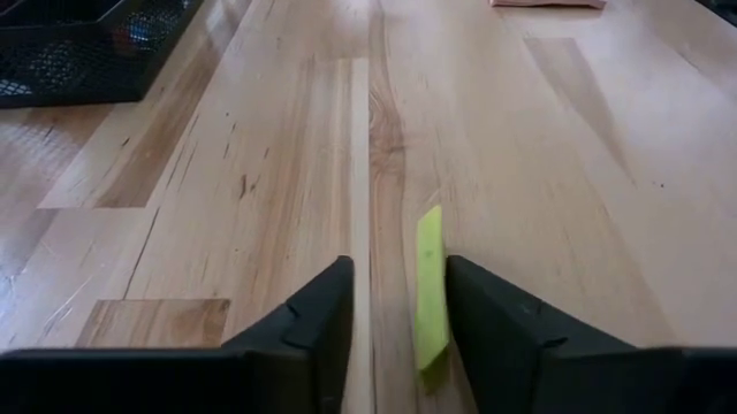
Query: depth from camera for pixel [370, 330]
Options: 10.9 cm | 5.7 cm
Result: 10.9 cm
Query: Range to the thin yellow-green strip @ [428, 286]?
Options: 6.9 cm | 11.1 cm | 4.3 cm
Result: 11.1 cm
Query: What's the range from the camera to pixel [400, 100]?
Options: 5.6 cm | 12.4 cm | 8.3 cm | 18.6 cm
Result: 18.6 cm
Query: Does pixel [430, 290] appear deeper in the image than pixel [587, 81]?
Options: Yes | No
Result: No
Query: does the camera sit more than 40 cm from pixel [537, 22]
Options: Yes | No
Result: No
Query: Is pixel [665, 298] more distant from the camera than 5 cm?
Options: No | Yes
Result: Yes
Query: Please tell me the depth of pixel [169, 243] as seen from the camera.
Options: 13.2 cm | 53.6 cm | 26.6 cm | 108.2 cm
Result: 13.2 cm
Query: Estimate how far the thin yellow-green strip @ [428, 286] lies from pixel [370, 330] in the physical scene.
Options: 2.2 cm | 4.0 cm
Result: 2.2 cm
